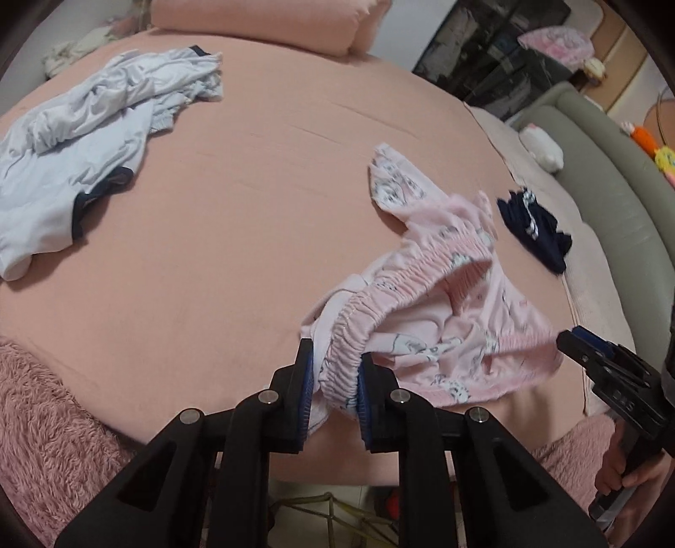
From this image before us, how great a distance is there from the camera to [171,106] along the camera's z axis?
224 mm

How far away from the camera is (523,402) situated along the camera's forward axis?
214mm

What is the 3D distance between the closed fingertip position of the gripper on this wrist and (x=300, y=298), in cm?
6.7

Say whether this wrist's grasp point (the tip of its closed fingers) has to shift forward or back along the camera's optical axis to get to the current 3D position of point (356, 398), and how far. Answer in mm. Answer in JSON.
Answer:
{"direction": "back", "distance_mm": 31}

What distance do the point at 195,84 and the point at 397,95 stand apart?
52.6 centimetres

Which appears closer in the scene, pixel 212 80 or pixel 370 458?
pixel 370 458

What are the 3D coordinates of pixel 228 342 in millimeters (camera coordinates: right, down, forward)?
(-67, 41, 156)

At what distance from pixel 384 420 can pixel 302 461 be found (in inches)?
4.17

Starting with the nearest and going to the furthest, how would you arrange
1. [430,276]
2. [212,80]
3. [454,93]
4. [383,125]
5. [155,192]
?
[430,276], [155,192], [212,80], [383,125], [454,93]

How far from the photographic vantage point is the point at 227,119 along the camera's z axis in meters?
0.268

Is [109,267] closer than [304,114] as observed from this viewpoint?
Yes

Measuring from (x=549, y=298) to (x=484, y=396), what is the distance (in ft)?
1.054

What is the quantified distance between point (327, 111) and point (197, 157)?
23.9 cm

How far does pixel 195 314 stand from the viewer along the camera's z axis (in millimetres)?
156

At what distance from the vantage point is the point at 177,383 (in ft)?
0.430

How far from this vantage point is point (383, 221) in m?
0.264

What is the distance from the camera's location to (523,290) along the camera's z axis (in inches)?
12.62

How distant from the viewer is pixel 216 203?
203mm

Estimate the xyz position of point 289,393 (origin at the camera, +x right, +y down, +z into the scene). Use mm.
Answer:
(-14, 37, 78)

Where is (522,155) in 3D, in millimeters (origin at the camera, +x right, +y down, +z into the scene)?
(735, -476, 720)

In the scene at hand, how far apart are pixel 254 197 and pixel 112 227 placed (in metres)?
0.133

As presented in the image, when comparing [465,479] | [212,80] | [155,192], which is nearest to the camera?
[465,479]

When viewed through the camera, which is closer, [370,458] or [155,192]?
[370,458]

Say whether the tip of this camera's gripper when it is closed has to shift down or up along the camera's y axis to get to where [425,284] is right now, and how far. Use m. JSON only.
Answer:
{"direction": "up", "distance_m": 0.031}

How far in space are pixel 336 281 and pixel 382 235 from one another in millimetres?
80

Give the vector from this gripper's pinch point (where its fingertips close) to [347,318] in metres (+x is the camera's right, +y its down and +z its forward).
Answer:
(0.007, -0.017, -0.013)

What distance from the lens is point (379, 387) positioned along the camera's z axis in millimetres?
84
